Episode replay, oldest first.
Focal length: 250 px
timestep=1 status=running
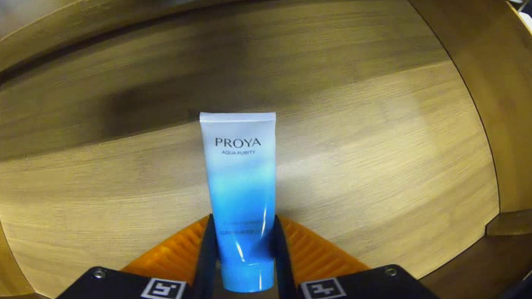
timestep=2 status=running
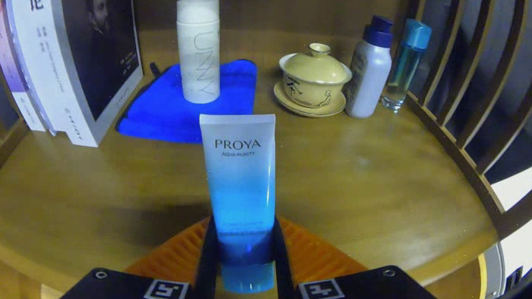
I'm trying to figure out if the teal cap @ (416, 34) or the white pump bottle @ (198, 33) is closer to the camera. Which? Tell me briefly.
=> the white pump bottle
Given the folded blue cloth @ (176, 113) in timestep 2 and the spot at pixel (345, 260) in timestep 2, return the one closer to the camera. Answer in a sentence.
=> The nearer one is the spot at pixel (345, 260) in timestep 2.
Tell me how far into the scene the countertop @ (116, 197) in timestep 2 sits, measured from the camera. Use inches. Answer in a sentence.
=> It's about 7.0 inches away.
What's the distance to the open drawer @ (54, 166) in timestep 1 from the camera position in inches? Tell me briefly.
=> Roughly 5.9 inches from the viewpoint.
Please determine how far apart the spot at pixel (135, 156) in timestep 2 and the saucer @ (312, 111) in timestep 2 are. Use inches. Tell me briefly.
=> Estimated: 7.6 inches.
